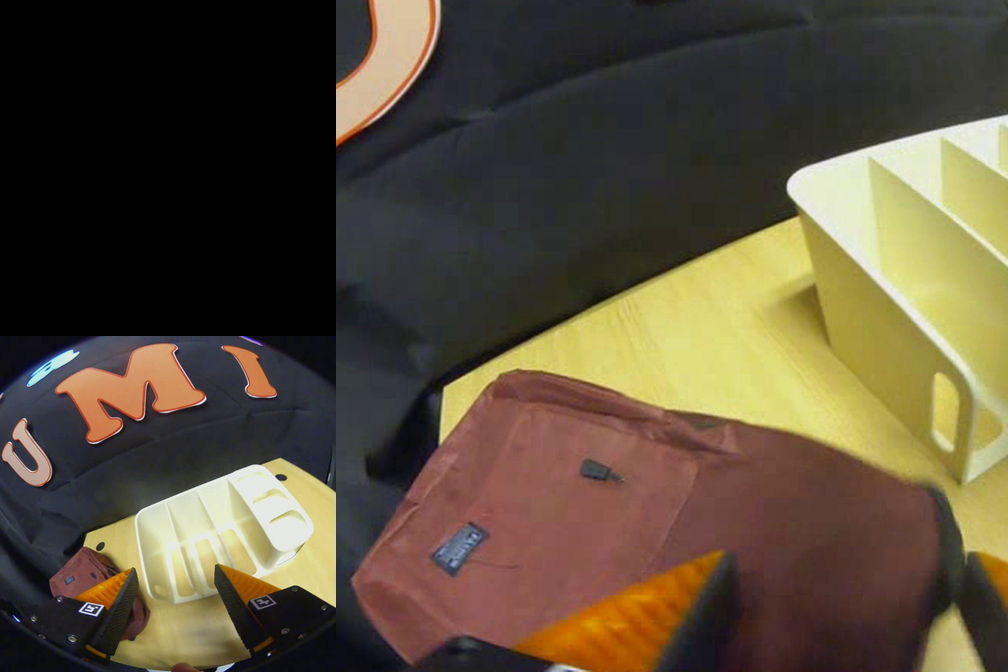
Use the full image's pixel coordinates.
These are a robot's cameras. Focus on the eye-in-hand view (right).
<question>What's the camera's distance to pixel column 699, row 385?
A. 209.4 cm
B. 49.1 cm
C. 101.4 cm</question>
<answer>B</answer>
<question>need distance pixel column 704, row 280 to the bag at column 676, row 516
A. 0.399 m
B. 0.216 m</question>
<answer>A</answer>
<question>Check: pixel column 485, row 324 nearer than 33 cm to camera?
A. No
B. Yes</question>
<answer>A</answer>
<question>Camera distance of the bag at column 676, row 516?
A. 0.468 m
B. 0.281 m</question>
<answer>B</answer>
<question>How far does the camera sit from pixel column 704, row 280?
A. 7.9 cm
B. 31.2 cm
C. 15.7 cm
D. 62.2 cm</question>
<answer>D</answer>
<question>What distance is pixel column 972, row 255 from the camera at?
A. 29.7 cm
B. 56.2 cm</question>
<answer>A</answer>
